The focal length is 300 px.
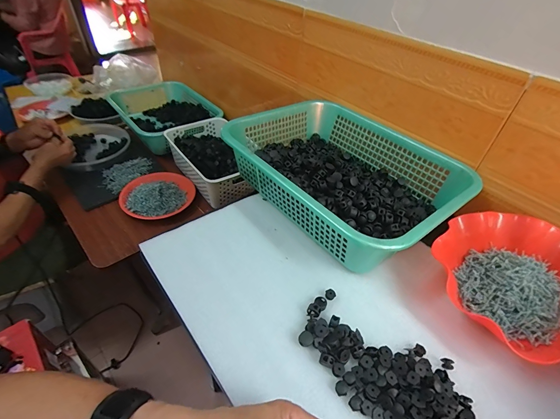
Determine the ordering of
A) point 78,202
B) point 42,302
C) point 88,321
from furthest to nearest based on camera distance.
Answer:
point 88,321
point 42,302
point 78,202

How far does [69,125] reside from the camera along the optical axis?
1.193 metres

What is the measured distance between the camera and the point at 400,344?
37.8 centimetres

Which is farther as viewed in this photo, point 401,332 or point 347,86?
point 347,86

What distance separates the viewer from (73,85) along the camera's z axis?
57.48 inches

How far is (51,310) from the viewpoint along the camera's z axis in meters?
1.041

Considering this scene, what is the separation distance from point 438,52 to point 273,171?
333mm

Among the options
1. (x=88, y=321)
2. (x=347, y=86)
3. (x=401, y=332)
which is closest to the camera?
(x=401, y=332)

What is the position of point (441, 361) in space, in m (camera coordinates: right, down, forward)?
(0.191, 0.180, 0.361)

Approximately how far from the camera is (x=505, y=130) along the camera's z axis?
47.0 centimetres

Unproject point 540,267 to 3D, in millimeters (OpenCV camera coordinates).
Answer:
(360, 80, 422)

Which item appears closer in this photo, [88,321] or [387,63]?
[387,63]

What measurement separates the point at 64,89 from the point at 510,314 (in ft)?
6.032

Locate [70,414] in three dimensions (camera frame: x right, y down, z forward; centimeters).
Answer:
(-18.8, 18.5, 27.2)

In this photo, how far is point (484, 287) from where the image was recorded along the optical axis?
0.417 meters

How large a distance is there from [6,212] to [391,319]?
0.879 m

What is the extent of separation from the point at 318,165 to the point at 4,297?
3.287 feet

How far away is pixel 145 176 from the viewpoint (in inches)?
35.67

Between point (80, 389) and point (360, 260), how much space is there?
35.1cm

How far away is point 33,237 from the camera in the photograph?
871mm

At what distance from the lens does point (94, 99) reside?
1.364 metres

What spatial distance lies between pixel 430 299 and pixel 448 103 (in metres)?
0.328

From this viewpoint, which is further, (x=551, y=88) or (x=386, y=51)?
(x=386, y=51)
